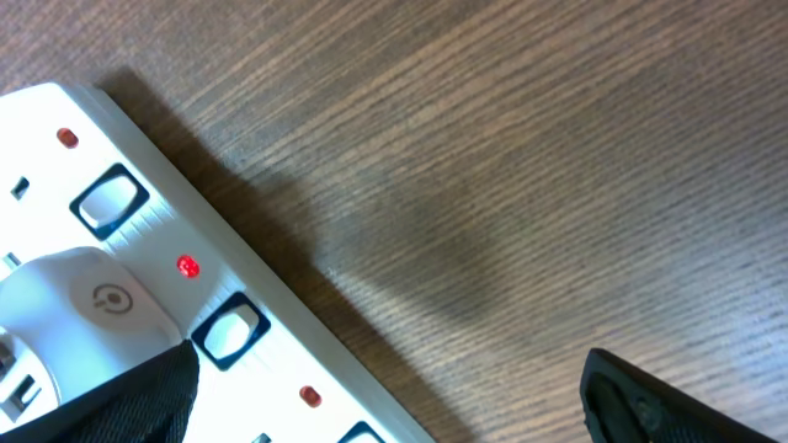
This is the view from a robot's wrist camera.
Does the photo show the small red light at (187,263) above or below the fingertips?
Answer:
The small red light at (187,263) appears above the fingertips in the photo.
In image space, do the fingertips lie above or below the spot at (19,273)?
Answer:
In the picture, the fingertips are below the spot at (19,273).
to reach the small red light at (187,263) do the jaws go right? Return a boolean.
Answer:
False
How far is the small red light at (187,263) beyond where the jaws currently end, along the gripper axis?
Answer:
Estimated 3.0 cm.
